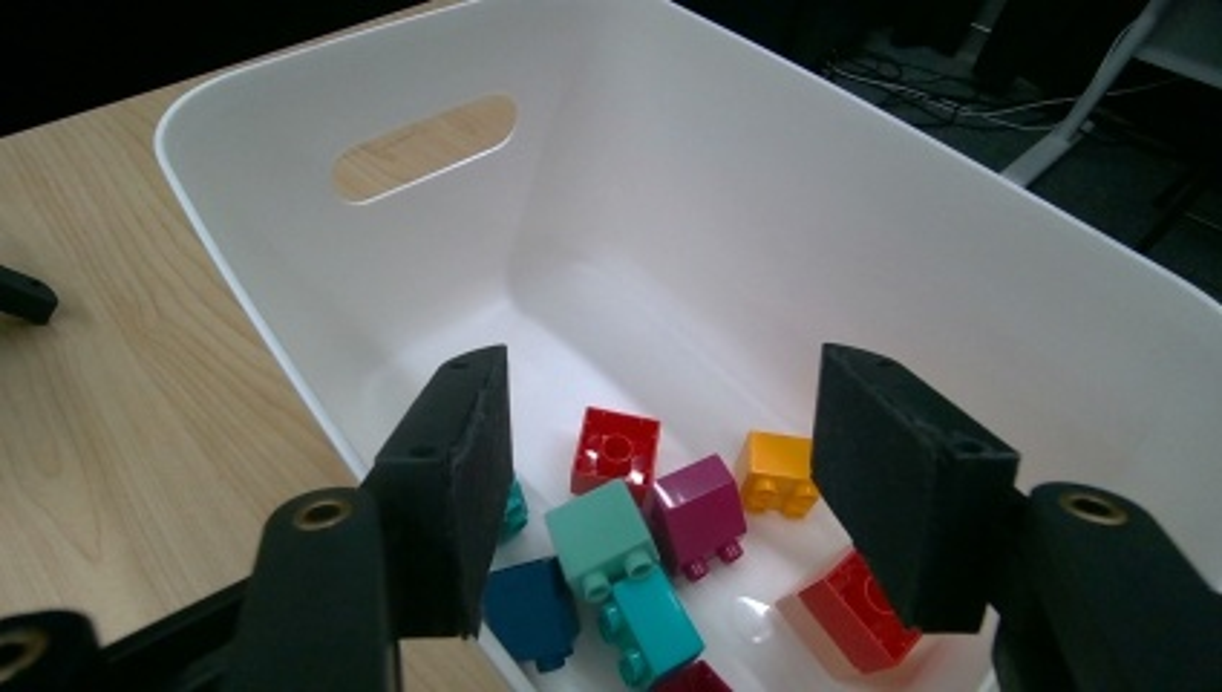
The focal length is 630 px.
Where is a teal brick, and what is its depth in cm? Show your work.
Location: (603, 543)
Opposite edges: (560, 563), (643, 522)
Size in the image = √((643 − 560)² + (563 − 522)²) = 93 px
Physical size ≈ 3.0 cm
Distance from the camera = focal length × physical size / size in the image = 630 × 3.0 / 93 = 20.3 cm
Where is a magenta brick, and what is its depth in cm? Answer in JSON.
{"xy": [701, 508], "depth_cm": 22.9}
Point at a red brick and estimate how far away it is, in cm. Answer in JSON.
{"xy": [618, 448], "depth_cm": 24.8}
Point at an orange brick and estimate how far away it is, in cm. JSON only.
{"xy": [773, 474], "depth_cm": 24.0}
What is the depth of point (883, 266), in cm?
21.7
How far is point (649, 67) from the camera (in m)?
0.25
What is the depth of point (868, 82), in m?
1.79
